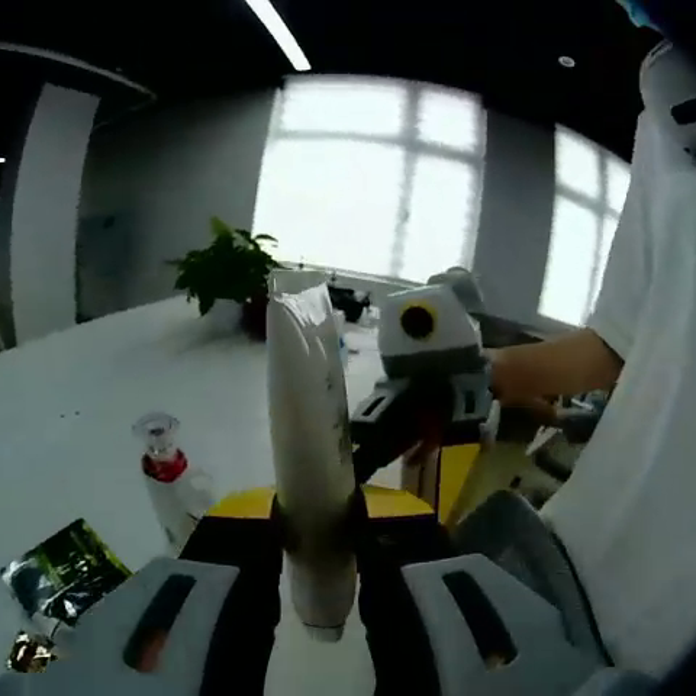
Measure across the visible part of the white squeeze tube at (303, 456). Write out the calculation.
True size ≈ 2.6 cm
Edges: (274, 459), (351, 452)
Size in the image = √((351 - 274)² + (459 - 452)²) = 77 px
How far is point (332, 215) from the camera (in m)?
2.100
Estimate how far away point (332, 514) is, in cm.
9.6
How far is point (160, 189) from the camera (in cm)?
223.3
